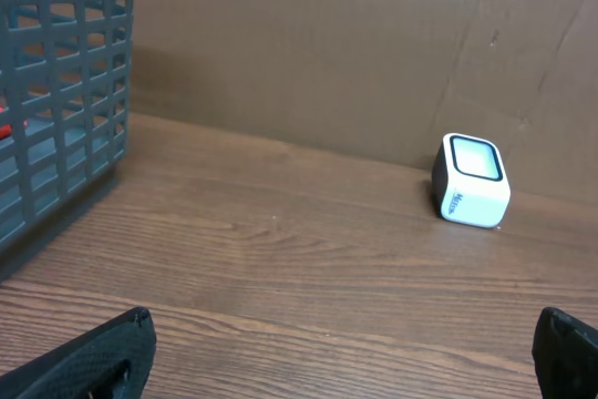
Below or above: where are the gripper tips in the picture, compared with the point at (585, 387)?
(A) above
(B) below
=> A
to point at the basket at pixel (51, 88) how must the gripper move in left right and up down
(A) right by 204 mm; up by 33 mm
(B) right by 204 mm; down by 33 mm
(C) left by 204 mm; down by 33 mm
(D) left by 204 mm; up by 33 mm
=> D
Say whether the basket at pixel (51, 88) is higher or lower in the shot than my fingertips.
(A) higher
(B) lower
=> A
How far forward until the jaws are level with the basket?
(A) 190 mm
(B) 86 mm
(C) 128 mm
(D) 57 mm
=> A
